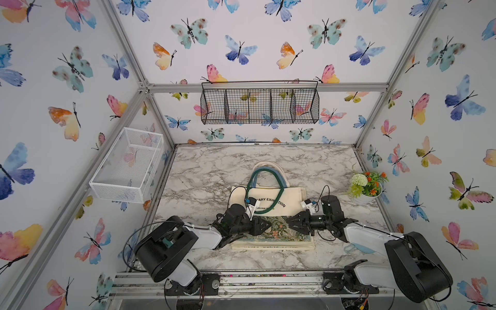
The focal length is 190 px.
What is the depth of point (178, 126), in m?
1.170
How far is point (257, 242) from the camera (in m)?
0.853
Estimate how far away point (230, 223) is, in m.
0.689
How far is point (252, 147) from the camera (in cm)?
124.1
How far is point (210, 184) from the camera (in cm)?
104.9
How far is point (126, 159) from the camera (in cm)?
78.0
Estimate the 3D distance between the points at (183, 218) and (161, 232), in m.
0.481
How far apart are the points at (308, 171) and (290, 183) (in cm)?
14.3
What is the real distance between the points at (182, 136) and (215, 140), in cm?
20.2
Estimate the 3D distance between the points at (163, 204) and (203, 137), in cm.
47.1
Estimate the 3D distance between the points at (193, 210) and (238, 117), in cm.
56.2
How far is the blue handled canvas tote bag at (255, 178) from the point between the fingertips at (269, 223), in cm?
27.0
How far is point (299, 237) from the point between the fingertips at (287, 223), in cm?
7.2
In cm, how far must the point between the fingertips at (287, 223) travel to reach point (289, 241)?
8.8
